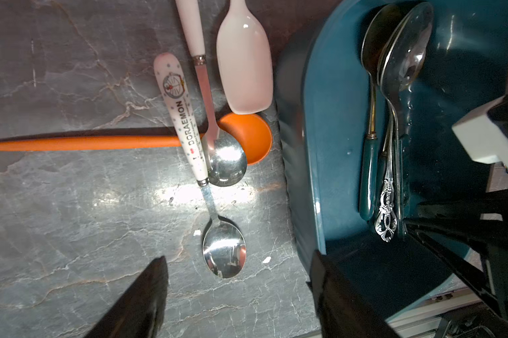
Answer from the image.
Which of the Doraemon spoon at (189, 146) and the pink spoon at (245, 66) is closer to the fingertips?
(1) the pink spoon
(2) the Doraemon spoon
2
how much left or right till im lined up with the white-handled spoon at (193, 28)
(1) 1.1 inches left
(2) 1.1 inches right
1
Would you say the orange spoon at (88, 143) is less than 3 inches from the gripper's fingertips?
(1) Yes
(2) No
2
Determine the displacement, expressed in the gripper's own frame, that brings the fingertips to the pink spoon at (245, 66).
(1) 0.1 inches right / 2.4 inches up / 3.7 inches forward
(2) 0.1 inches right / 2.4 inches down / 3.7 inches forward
1
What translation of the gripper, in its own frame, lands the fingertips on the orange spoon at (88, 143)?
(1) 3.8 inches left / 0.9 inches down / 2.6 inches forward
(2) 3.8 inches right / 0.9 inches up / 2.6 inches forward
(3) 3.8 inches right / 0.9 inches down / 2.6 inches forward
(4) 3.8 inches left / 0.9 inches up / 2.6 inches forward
4
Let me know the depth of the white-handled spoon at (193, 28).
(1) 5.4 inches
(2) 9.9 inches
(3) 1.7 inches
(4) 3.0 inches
1
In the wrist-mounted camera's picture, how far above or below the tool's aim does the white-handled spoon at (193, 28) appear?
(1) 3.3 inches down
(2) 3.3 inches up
2
